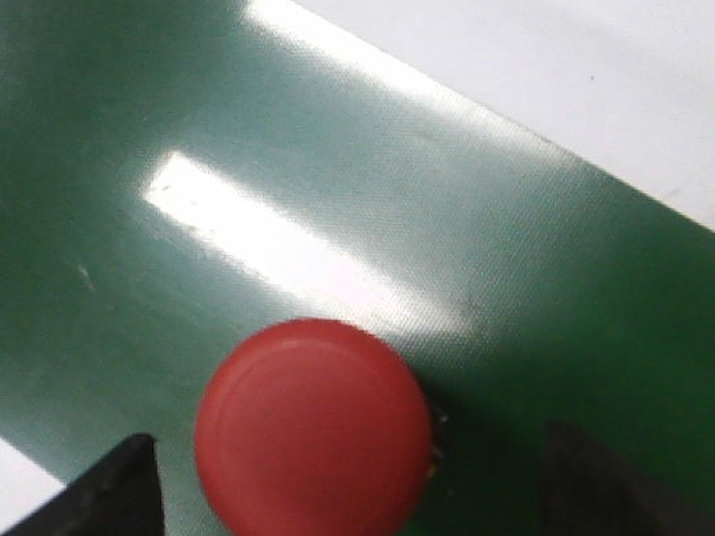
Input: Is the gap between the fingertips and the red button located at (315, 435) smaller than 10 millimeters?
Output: No.
